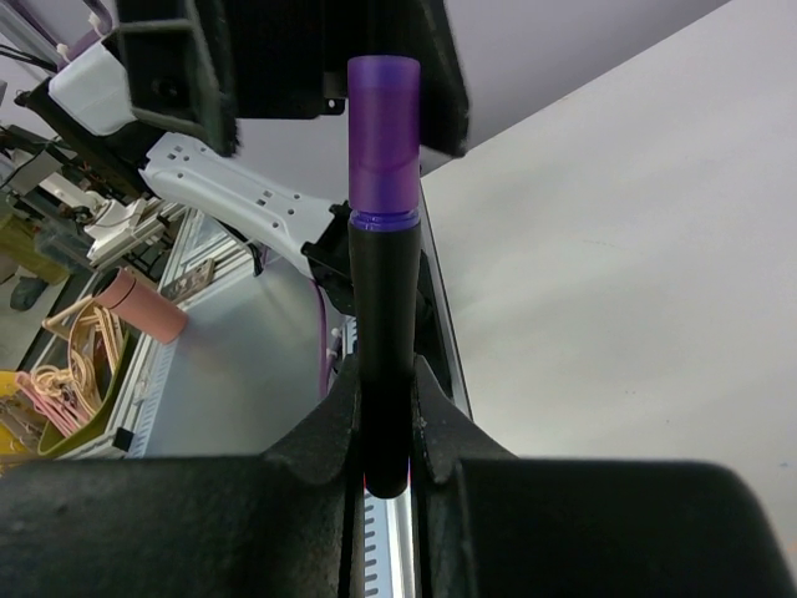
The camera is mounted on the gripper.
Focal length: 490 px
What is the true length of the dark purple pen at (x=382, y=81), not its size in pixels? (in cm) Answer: 10.3 centimeters
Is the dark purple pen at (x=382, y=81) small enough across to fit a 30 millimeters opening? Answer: Yes
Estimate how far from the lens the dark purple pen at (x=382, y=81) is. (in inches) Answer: 3.7 inches
